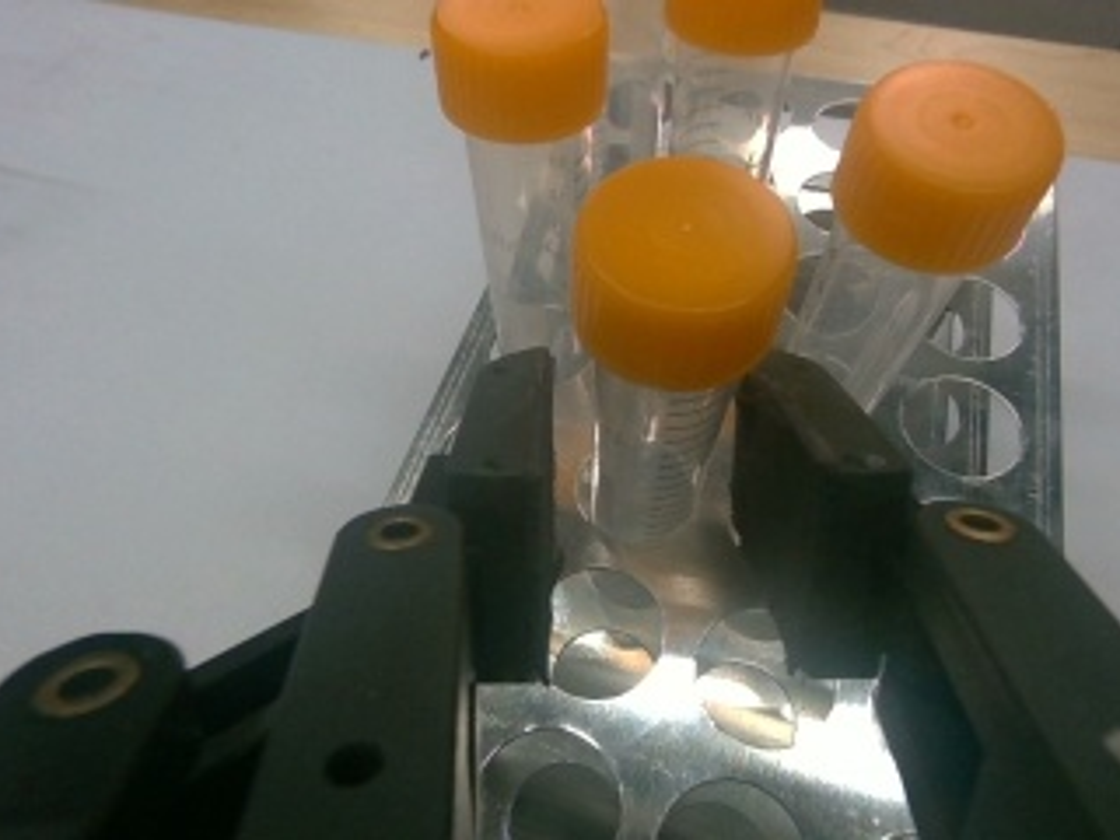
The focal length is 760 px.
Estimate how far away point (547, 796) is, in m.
0.096
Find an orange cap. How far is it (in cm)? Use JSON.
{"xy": [516, 47], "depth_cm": 8.4}
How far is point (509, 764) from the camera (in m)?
0.098
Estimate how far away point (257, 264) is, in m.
0.250
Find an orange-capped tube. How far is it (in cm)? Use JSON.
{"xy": [953, 145], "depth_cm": 7.5}
